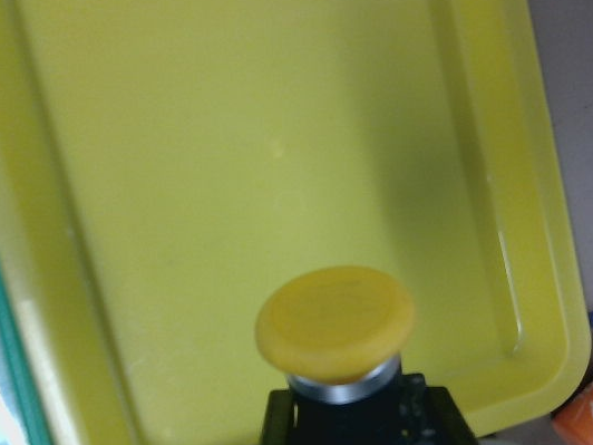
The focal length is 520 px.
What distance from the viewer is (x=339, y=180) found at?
10.70 inches

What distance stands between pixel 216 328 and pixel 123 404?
6.0 cm

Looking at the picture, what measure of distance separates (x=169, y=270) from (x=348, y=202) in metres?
0.10

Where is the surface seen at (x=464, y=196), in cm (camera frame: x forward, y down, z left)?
(27.7, -1.4, -9.1)

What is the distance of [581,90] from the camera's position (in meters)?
0.28

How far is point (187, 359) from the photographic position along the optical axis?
27.1 cm

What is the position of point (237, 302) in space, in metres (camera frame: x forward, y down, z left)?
(0.271, 0.042, 0.030)

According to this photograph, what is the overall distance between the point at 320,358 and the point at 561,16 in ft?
0.82

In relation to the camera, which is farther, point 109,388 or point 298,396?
point 109,388

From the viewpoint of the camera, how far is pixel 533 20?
0.28 m

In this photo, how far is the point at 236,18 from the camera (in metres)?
0.26

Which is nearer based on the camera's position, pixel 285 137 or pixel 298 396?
pixel 298 396

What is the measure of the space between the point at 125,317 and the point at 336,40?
0.583 ft

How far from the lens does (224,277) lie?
270 millimetres

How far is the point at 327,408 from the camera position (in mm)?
132

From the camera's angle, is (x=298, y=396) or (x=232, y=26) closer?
(x=298, y=396)

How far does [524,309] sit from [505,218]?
0.05 m

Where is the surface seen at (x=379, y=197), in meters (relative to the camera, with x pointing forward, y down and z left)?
(0.274, -0.013, -0.044)

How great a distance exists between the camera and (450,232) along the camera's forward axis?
0.28 m

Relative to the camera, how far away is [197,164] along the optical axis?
10.46 inches

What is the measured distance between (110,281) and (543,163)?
225 mm
